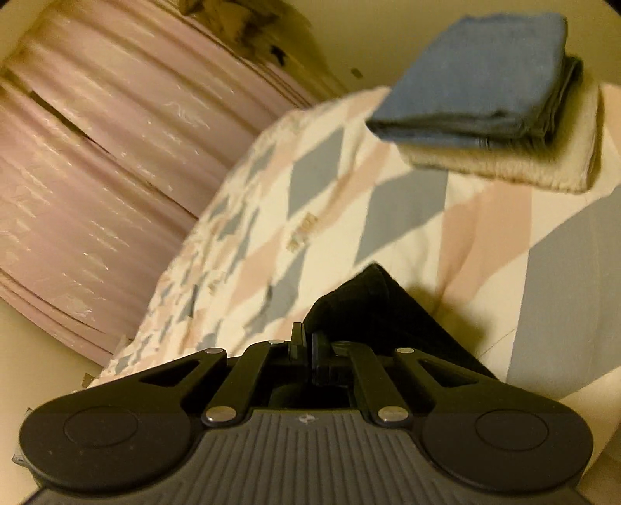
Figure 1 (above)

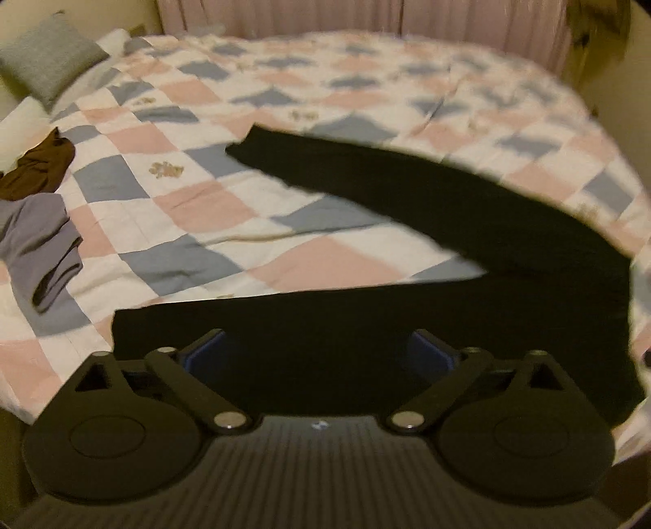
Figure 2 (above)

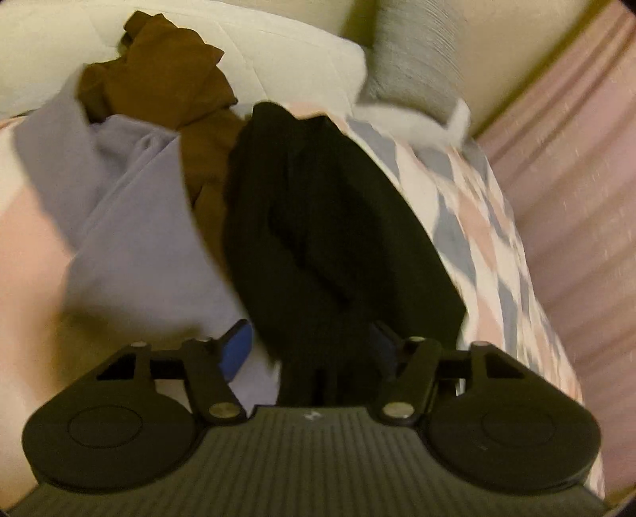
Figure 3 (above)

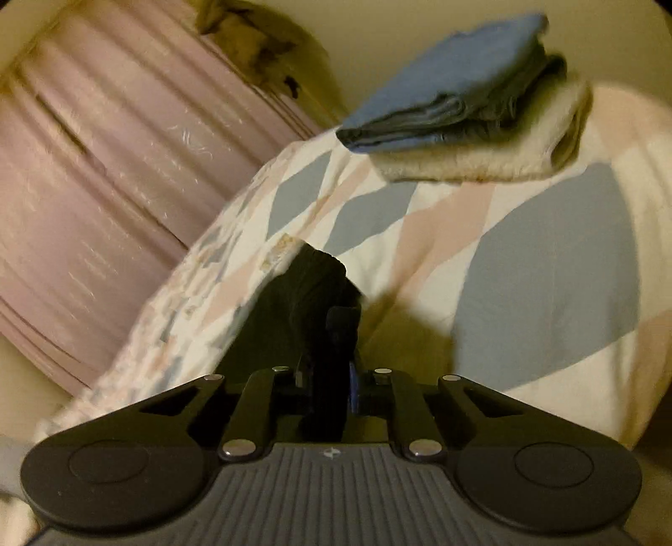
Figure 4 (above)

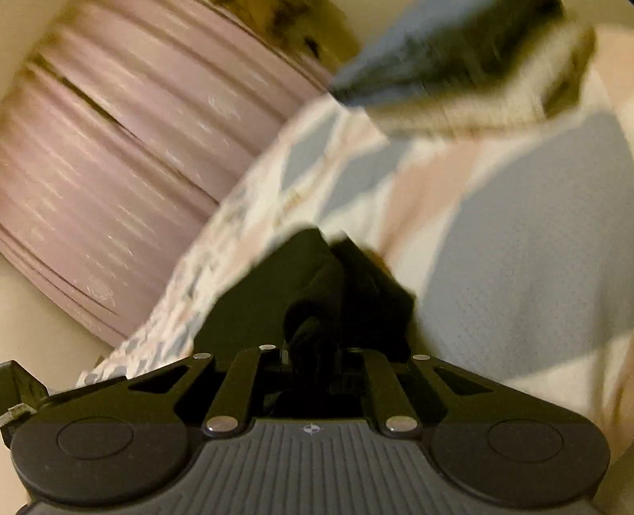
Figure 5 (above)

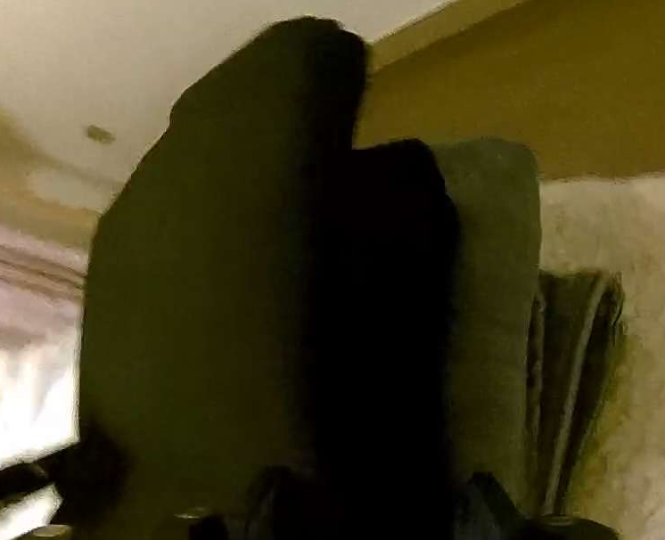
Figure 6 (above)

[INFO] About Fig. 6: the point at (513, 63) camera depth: 116 centimetres
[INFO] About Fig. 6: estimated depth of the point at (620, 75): 97 centimetres
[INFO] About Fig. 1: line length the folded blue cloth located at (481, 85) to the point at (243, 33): 168 centimetres
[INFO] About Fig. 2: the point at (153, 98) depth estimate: 63 centimetres
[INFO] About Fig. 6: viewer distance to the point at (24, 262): 182 centimetres
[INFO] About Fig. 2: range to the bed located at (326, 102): 64 centimetres
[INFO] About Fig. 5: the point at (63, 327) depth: 164 centimetres
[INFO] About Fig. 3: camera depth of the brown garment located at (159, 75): 21 centimetres
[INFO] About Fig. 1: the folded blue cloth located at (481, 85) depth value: 19 centimetres
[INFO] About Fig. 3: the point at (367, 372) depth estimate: 21 centimetres
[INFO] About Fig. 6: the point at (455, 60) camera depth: 128 centimetres
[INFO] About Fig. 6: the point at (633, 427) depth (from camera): 20 centimetres
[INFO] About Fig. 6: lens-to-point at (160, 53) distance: 151 centimetres
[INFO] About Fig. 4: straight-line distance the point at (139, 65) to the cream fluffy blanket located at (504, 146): 214 centimetres
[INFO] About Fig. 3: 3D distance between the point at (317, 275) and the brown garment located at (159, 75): 23 centimetres
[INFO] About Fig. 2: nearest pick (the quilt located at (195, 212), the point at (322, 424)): The point at (322, 424)
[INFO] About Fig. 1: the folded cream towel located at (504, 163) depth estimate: 23 centimetres
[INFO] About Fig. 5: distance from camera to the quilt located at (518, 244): 13 centimetres
